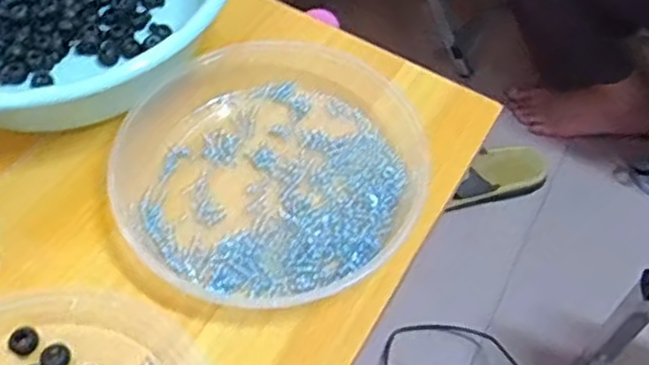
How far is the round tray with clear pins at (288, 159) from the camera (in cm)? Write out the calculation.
Edges: (107, 174), (429, 174)
Real span ≈ 24.9 cm
Span in the image = 429 - 107 = 322 px
Focal length ≈ 710 px
Distance from the camera = focal length * real span / span in the image = 710 * 24.9 / 322 = 54.9 cm
